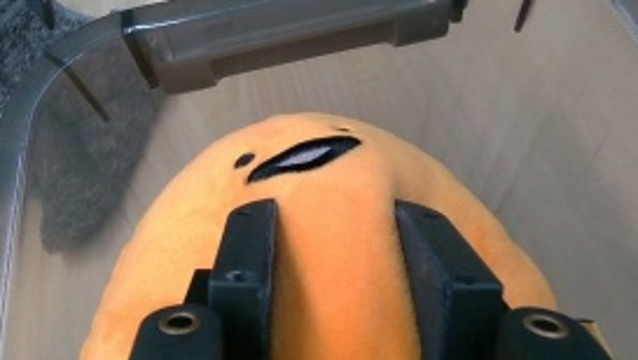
Quick one: depth of pixel [321, 10] in mm? -> About 150mm
Say whether pixel [330, 153] sits closer to the lens than pixel [393, 295] does. -> No
How far are pixel [24, 164] and pixel [583, 99] from each other in mm? -> About 149mm
Range to pixel [583, 99] in mm? -> About 147mm
Measure pixel [321, 10] to pixel [239, 104], straight line. Give it in mm. -> About 143mm
Say whether pixel [24, 164] sits closer to the lens than pixel [239, 104] does. -> Yes
